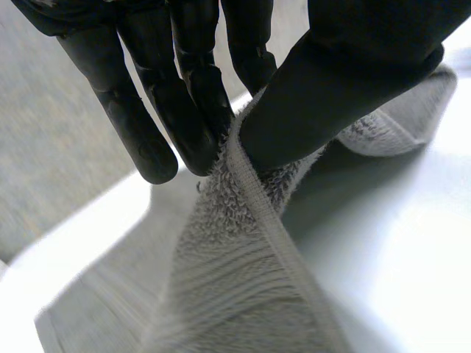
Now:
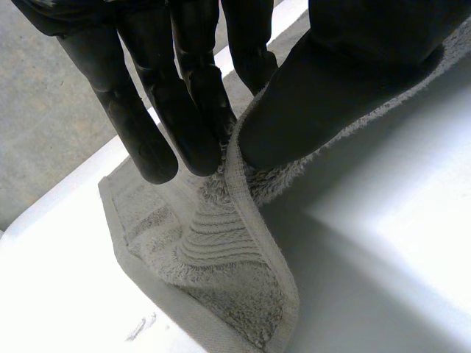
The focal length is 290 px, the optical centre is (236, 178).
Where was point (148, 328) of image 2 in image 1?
out of view
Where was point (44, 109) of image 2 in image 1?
[63, 147]
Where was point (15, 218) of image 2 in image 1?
[20, 250]
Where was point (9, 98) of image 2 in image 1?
[32, 136]
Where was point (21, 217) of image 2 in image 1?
[26, 250]
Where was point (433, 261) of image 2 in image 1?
out of view
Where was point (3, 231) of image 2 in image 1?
[6, 264]
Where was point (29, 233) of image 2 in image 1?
[34, 271]
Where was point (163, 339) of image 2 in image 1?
out of view
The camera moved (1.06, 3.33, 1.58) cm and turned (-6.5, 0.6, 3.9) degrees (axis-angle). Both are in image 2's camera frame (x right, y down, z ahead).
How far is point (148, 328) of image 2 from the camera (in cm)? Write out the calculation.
Match in image 1: out of view, so can't triangulate
Depth ≈ 19.3 cm
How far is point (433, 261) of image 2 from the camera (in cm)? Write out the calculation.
Match in image 1: out of view, so can't triangulate
Depth ≈ 13.8 cm
